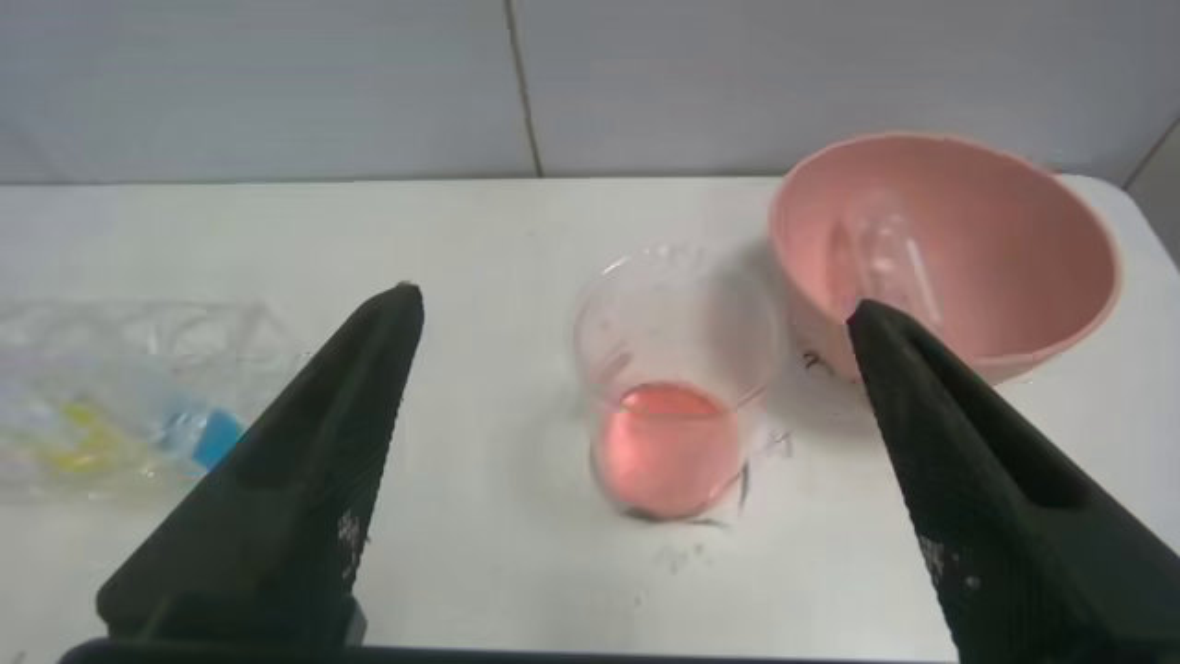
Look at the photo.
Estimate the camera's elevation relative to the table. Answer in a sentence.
The camera is 28.2 cm above the table.
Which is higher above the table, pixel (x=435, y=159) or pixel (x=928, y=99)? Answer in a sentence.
Of pixel (x=435, y=159) and pixel (x=928, y=99), pixel (x=928, y=99) is higher.
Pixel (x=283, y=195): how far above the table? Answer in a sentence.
Pixel (x=283, y=195) is 0.0 cm above the table.
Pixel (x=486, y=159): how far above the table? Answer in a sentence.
Relative to the table, the height of pixel (x=486, y=159) is 1.6 cm.
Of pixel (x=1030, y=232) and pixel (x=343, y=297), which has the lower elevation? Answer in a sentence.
The one that's lower is pixel (x=343, y=297).
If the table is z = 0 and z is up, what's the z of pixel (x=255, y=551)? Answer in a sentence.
Pixel (x=255, y=551) is 21.6 cm above the table.
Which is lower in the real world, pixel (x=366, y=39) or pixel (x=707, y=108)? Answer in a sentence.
The one that's lower is pixel (x=707, y=108).
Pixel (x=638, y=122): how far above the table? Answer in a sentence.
Measured up from the table, pixel (x=638, y=122) is at 4.5 cm.
